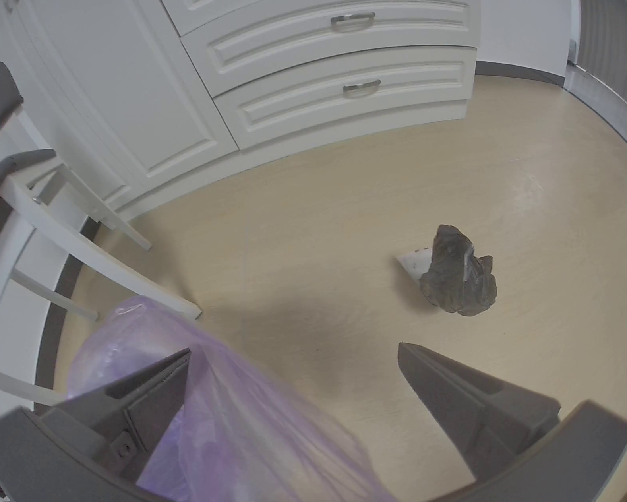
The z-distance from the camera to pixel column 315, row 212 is 19.1 in.
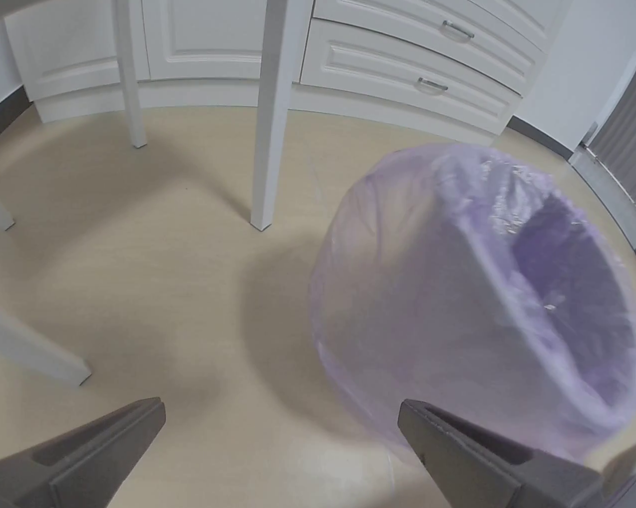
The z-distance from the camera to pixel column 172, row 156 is 18.8 in.
